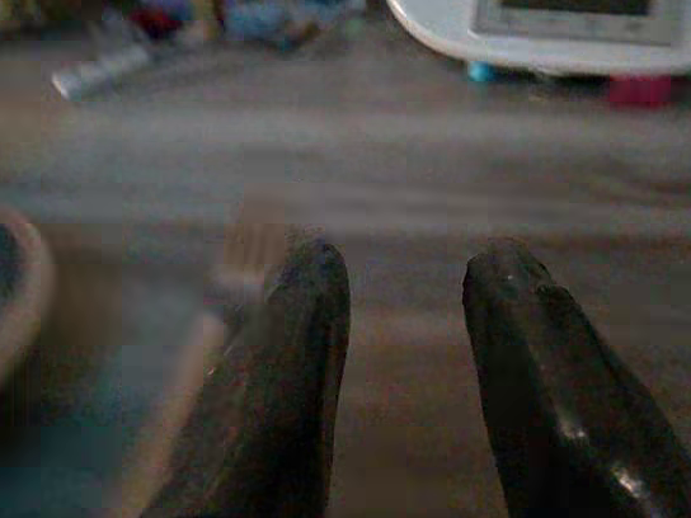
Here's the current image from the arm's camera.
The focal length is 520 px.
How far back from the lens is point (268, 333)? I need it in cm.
It's 7cm away.
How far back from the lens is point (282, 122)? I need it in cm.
It's 29cm away.
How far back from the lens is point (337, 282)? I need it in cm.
It's 8cm away.
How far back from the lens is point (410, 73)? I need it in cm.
It's 34cm away.
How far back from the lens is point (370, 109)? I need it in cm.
It's 30cm away.
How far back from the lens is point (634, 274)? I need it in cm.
It's 16cm away.
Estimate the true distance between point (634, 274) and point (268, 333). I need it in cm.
Close to 14cm.
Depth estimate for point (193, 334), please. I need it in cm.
The camera is 15cm from point (193, 334).
